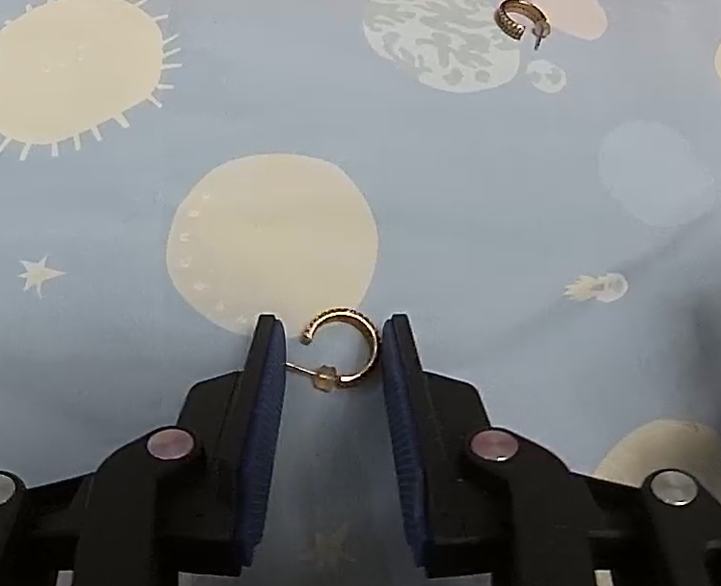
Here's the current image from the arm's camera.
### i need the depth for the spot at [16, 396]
11.7 centimeters

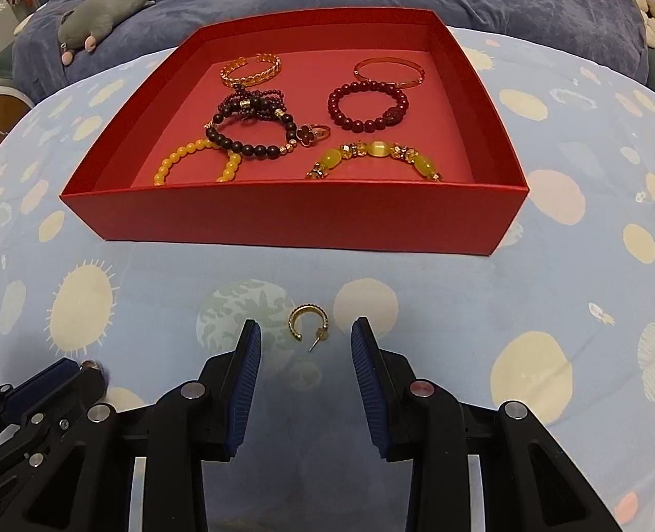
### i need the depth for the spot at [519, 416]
6.7 centimeters

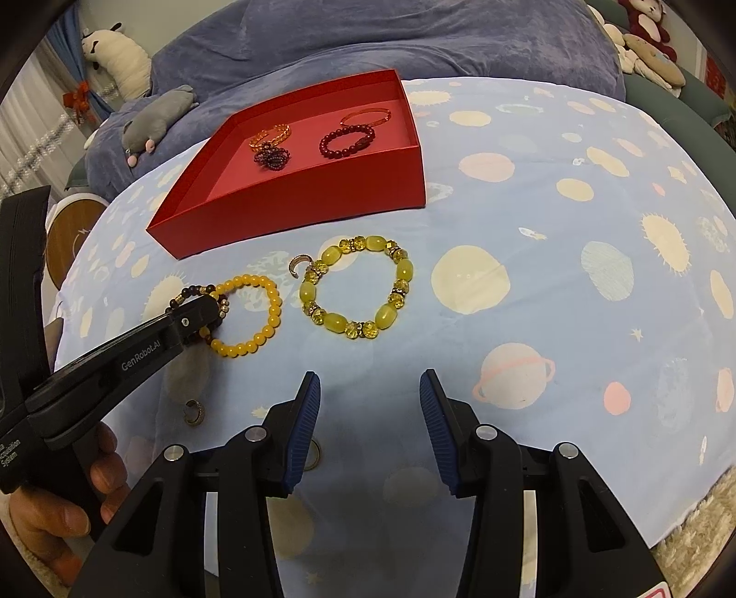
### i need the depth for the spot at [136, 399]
16.9 centimeters

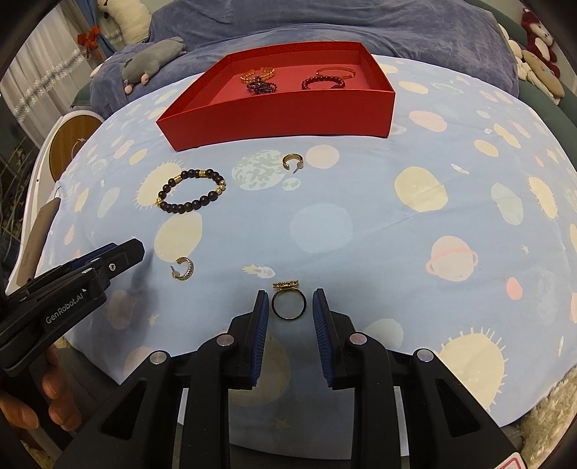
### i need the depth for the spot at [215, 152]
21.2 centimeters

